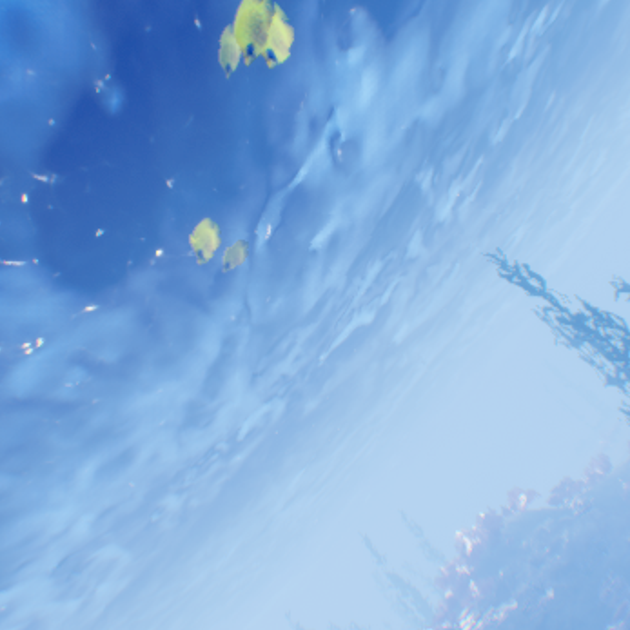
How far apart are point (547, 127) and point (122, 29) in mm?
23476

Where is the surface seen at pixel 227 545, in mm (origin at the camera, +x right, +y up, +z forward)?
(-4913, -12536, 34972)

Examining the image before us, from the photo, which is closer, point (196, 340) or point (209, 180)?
point (209, 180)

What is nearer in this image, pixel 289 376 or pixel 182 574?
pixel 289 376

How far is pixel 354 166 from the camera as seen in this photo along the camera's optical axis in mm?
14990

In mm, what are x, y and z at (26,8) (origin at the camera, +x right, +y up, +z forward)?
(-3418, 3635, 6365)

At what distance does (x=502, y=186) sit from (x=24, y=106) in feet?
77.8

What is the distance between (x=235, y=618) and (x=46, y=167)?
58463 mm

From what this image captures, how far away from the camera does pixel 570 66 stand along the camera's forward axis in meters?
22.5

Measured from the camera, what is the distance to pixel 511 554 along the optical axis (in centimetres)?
2429

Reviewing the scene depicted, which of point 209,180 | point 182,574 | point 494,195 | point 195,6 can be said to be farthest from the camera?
point 182,574

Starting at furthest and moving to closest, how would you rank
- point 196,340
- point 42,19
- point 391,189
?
point 391,189 → point 196,340 → point 42,19

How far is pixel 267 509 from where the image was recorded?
3652cm

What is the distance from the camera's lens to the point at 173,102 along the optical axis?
9.00 m

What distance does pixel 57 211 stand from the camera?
29.3 feet

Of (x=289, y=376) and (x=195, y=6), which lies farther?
(x=289, y=376)

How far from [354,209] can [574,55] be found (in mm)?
12795

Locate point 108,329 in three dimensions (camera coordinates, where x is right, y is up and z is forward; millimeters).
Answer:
(-4268, -209, 12122)

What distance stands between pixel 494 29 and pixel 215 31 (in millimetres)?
10242

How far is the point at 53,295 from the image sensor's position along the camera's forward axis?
10.2m

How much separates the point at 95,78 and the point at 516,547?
23647 millimetres

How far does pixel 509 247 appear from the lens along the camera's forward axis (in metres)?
38.5

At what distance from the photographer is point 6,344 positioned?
10.3 m
